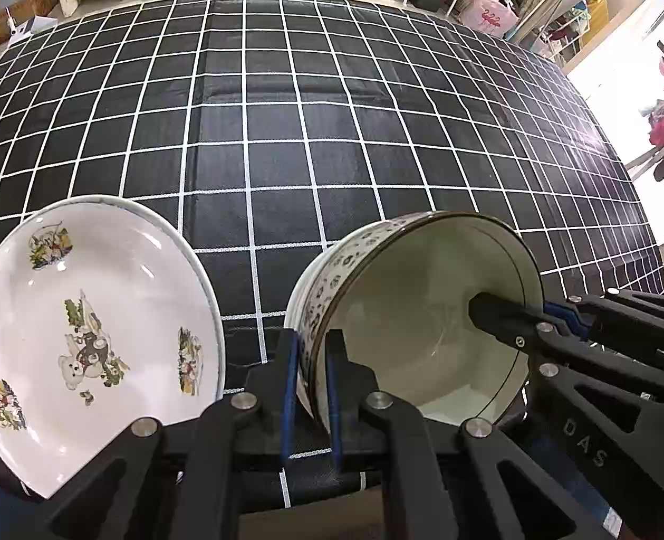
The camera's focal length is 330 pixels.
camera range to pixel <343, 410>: 75 millimeters
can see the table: True
